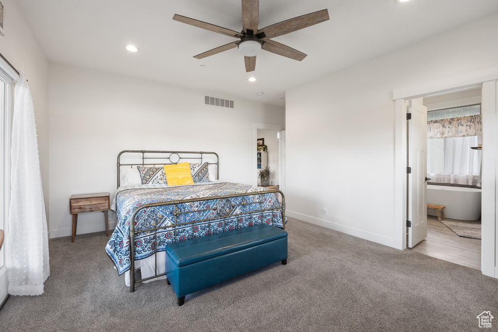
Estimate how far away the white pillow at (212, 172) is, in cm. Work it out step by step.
Endpoints: (211, 164), (213, 182)
True size ≈ 35.2 cm
Apparent size = sqrt((213 - 211)^2 + (182 - 164)^2) = 18 px
Focal length ≈ 220 px
Depth = focal length * true size / apparent size = 220 * 35.2 / 18 = 430.2 cm
